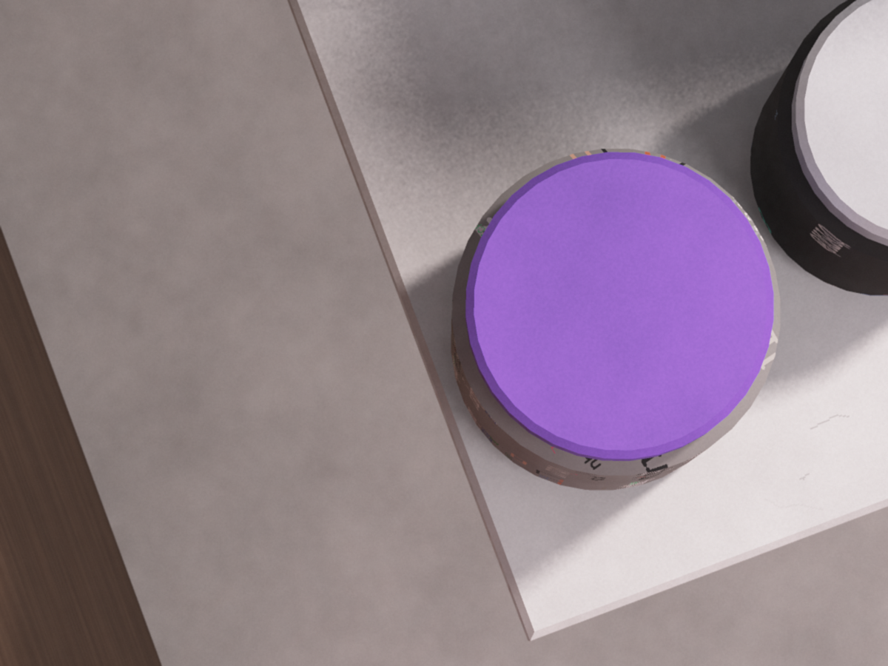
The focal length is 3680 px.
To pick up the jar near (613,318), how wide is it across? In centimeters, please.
8.2
